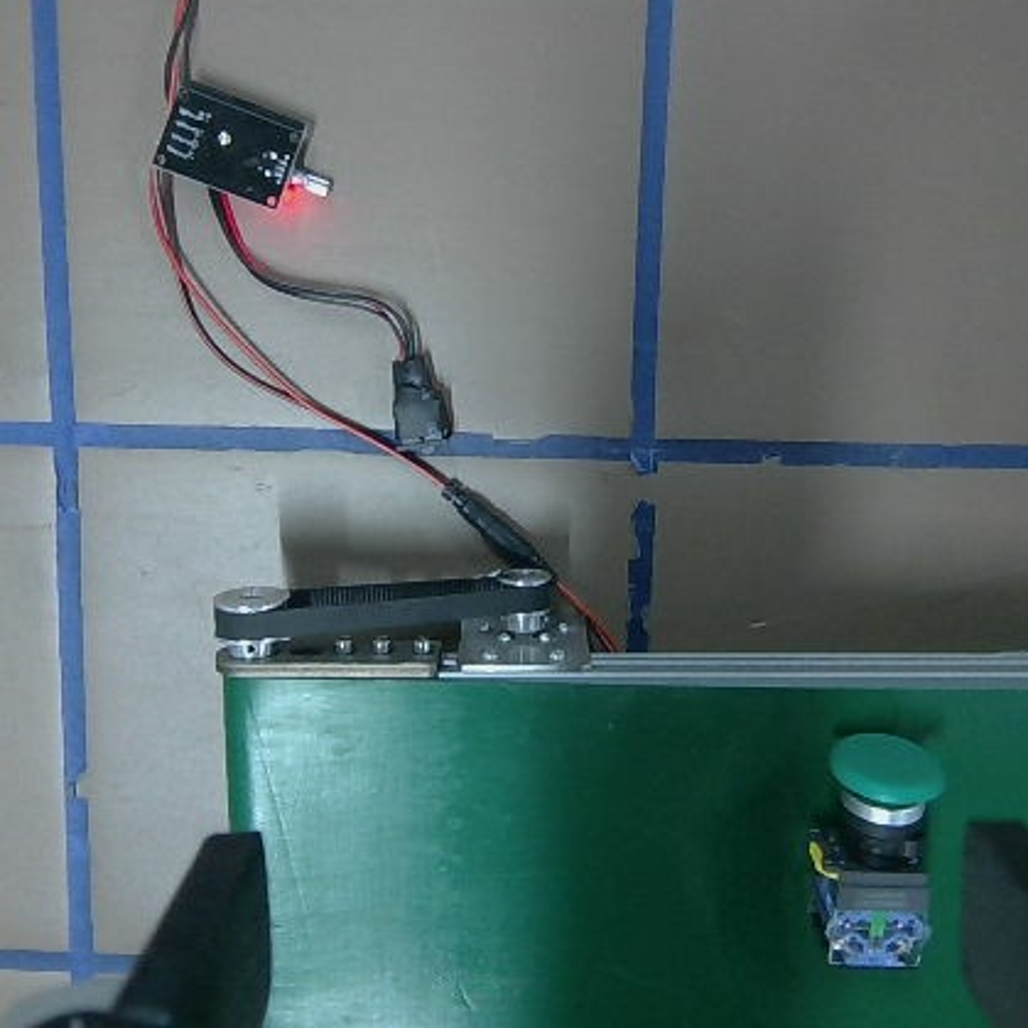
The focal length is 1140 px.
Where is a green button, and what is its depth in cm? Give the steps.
Position in the image: (884, 769)
Opposite edges: (832, 770), (940, 770)
Apparent size = 940 − 832 = 108 px
Actual size ≈ 4.0 cm
Depth = focal length × actual size ÷ apparent size = 1140 × 4.0 ÷ 108 = 42.2 cm
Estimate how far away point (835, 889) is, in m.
0.398
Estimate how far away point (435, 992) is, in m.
0.431
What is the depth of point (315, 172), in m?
0.455
